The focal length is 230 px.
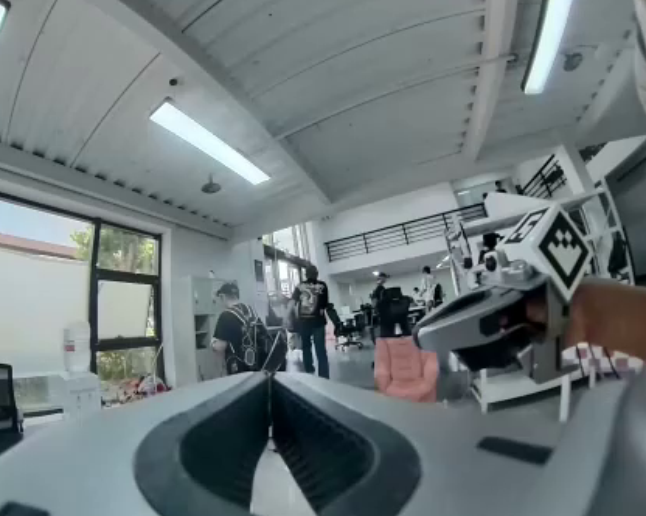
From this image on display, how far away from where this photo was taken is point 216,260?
3.570 metres

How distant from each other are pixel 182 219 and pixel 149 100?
1.953 meters

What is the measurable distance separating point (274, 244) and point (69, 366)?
4009 millimetres

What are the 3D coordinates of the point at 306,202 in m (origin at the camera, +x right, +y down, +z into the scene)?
(-0.222, -0.805, 3.367)

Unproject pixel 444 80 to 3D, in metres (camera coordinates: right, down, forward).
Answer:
(1.134, -1.504, 1.716)

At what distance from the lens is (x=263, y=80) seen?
56.58 inches

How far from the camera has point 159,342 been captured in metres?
2.507

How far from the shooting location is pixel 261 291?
454.5cm

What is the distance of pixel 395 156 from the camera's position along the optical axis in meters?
2.766

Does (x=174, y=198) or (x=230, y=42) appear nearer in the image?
(x=230, y=42)

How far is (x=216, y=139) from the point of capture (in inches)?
56.51

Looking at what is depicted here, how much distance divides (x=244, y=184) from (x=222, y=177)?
1.036ft

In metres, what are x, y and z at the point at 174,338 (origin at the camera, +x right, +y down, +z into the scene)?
(-1.815, 1.036, 2.448)

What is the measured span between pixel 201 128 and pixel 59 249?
2197 mm

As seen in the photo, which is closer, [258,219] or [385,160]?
[385,160]

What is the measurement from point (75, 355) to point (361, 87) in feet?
10.956

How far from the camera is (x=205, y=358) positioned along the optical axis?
2.398m

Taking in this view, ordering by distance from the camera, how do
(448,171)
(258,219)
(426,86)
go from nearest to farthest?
(426,86) → (448,171) → (258,219)

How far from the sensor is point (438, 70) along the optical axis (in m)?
1.595

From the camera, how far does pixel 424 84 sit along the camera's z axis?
1.759 m

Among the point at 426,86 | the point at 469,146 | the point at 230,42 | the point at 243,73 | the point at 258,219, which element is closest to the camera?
the point at 230,42

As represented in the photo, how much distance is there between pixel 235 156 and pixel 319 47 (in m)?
1.015

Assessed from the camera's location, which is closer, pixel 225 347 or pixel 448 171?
pixel 225 347
